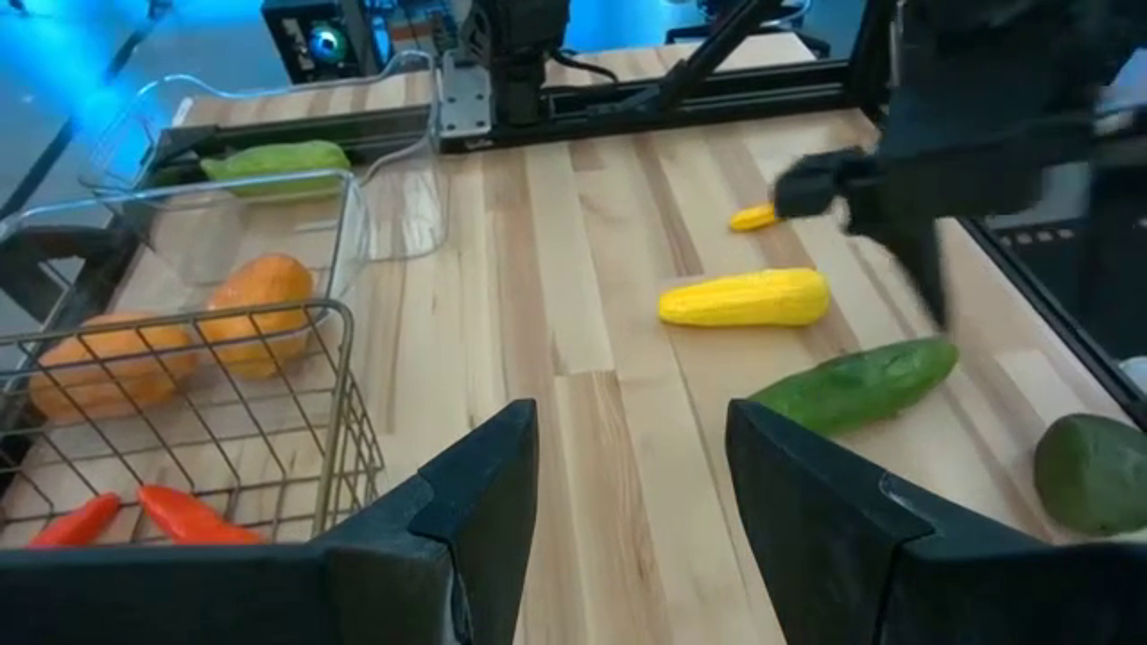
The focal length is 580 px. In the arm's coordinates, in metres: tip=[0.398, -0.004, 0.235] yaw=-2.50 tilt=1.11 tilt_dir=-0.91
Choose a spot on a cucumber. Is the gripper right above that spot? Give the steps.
Cucumber: pixel (848, 384)
Going straight down, the gripper lands: below the image
Gap right in the image ~ 0.147 m
Gap up in the image ~ 0.157 m
Image right, in the arm's axes = (cos(yaw), sin(yaw)) = (cos(-2.50), sin(-2.50)) = (-0.801, -0.598)
Image up, in the arm's axes = (-sin(yaw), cos(yaw)) = (0.598, -0.801)
Move = gap right * image right + gap up * image up = 0.147 * (-0.801, -0.598) + 0.157 * (0.598, -0.801) = (-0.024, -0.214) m
Goal = tip + move = (0.398, -0.004) + (-0.024, -0.214) = (0.374, -0.218) m
Length of the move = sqrt((-0.024)**2 + (-0.214)**2) = 0.215 m
Lined up (within 0.02 m)? 0.215 >= 0.02, so no
